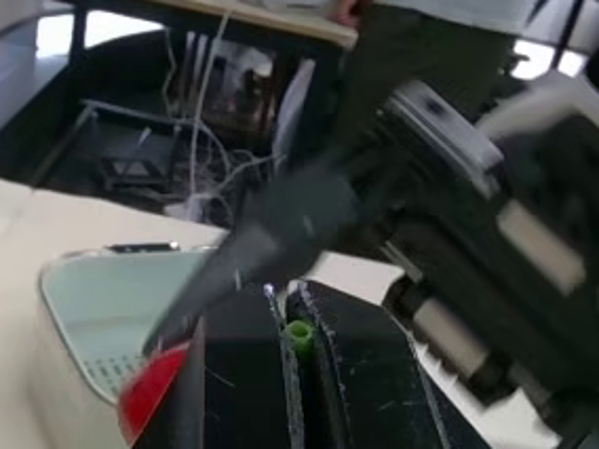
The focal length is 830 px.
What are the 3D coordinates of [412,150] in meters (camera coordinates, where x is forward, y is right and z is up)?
(0.173, 0.023, 0.015)

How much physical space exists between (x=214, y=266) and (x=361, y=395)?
0.358ft

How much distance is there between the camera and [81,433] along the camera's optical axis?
35.8 cm

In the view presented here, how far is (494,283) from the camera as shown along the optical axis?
0.178m

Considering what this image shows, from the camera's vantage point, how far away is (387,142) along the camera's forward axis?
174mm

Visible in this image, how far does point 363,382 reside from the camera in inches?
2.84

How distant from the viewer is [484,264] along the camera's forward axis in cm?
17.7

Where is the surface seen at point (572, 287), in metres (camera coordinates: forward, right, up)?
(0.170, 0.053, -0.012)

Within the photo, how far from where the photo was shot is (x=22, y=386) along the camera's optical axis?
1.453 ft

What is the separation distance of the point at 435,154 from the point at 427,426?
4.27 inches

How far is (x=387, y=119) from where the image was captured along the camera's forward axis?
0.571 ft

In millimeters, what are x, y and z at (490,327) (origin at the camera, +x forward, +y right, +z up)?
(182, 40, -22)

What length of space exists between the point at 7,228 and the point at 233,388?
57.1 centimetres

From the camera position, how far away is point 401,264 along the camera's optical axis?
7.52 inches

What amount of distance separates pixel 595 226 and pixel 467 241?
2.5cm

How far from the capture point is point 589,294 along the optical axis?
169 mm
